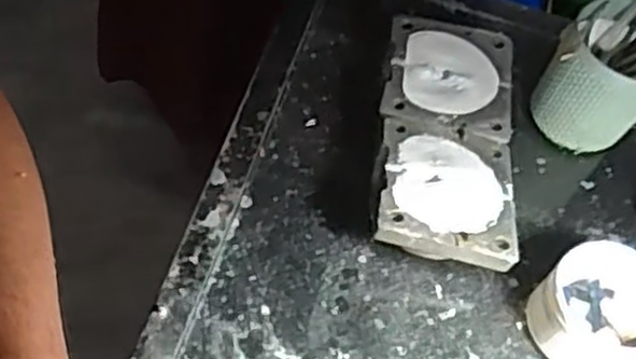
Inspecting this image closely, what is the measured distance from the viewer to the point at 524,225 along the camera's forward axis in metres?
0.73

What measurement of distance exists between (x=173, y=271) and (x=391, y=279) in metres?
0.18

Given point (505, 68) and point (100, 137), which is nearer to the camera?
point (505, 68)

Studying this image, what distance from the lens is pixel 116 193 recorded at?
1.52 metres

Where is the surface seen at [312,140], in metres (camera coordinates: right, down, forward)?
(-0.006, -0.035, 0.740)

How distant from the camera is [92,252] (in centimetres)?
144.2

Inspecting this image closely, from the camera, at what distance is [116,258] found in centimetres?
144.9

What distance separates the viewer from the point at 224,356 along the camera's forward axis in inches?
23.91

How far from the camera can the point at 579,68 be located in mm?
718

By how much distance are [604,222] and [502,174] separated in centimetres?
11.2

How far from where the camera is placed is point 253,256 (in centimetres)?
66.1

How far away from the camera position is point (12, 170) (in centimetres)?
33.0

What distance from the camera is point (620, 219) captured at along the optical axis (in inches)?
29.63

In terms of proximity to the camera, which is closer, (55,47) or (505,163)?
(505,163)

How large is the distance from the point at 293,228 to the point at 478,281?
16.0 centimetres

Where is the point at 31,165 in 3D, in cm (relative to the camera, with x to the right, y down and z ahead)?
(-12.6, -0.7, 33.8)

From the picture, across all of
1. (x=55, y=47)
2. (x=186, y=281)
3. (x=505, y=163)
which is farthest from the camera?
(x=55, y=47)

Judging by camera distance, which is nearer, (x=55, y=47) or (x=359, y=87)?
(x=359, y=87)

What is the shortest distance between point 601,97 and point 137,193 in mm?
1004

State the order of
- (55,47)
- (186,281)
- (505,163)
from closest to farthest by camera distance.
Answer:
(186,281), (505,163), (55,47)

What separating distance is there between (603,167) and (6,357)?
62.5 centimetres

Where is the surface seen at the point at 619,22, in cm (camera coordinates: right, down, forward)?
(26.1, -13.7, 75.6)

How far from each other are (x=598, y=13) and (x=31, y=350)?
0.61 m
